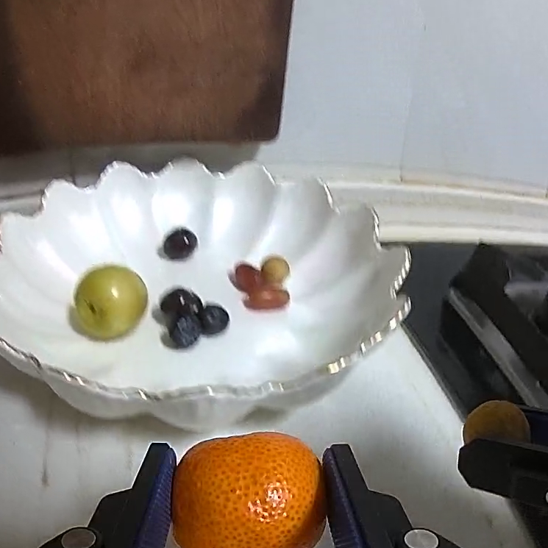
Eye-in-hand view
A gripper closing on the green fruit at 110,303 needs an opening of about 48 millimeters.
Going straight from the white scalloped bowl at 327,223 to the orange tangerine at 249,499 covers 293 millimeters.
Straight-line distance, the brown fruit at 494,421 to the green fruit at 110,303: 221 millimeters.
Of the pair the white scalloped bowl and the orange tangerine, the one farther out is the white scalloped bowl.
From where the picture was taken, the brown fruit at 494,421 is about 137 millimeters away.
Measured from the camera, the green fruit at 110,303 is 270 millimeters away.
